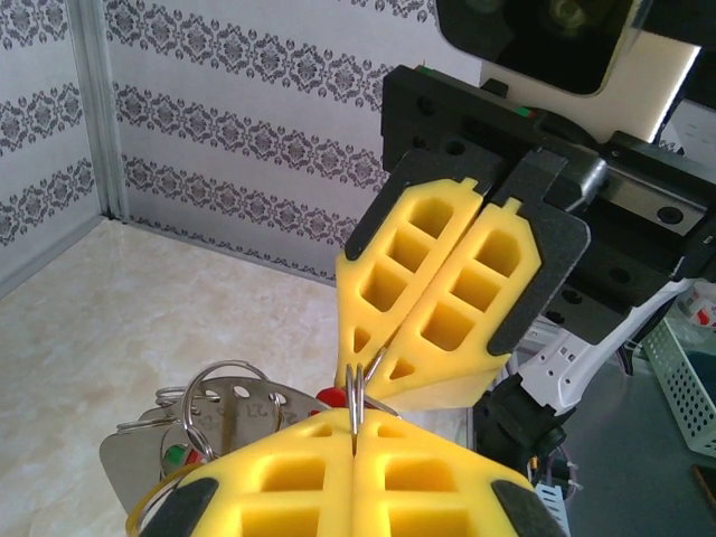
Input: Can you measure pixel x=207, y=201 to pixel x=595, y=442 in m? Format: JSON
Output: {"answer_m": 0.777}
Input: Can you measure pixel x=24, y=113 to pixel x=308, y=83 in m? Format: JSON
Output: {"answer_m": 0.424}
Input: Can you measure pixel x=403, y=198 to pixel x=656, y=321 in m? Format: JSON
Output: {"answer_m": 0.816}
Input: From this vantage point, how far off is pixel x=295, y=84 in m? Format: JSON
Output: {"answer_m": 0.687}
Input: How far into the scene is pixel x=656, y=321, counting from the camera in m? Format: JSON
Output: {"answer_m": 0.750}
